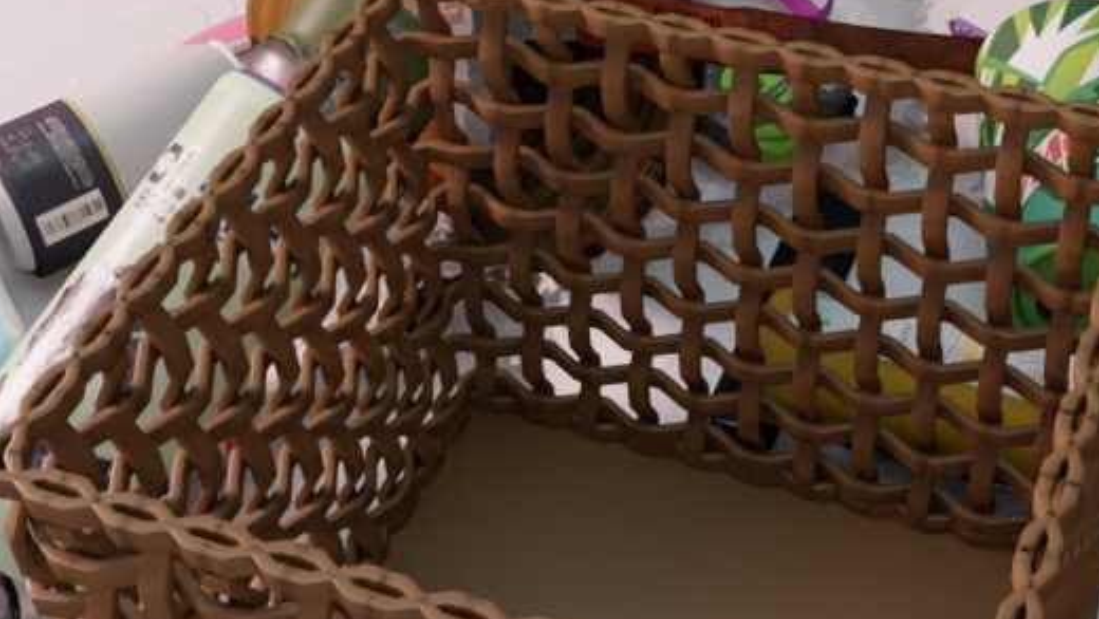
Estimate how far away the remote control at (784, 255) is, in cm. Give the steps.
Opposite edges: (836, 193), (727, 433)
Real span across the view ≈ 10.5 cm
Apparent span = sqrt((836 - 727)^2 + (433 - 193)^2) = 264 px
Focal length ≈ 1940 px
Distance = focal length * real span / apparent span = 1940 * 10.5 / 264 = 77.2 cm
